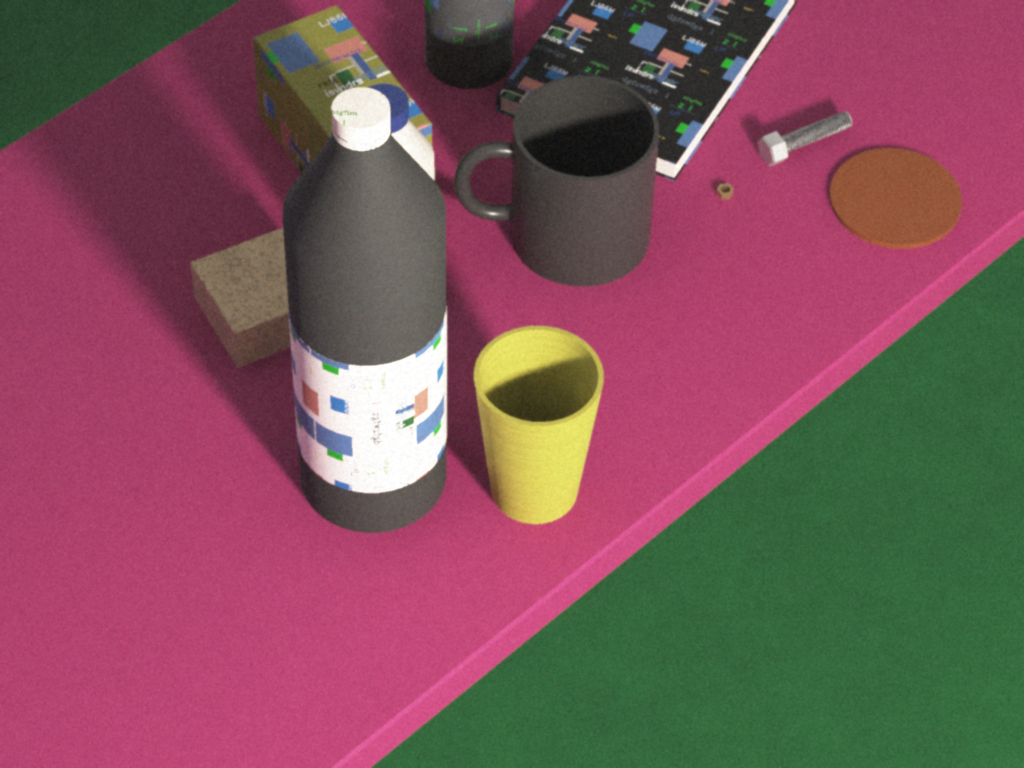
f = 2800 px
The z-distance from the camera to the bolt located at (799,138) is 185 cm.
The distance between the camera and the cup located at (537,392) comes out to 165 cm.
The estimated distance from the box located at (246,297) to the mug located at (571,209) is 21 cm.
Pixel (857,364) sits 177 cm from the camera.
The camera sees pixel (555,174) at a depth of 171 cm.
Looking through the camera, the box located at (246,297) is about 173 cm away.
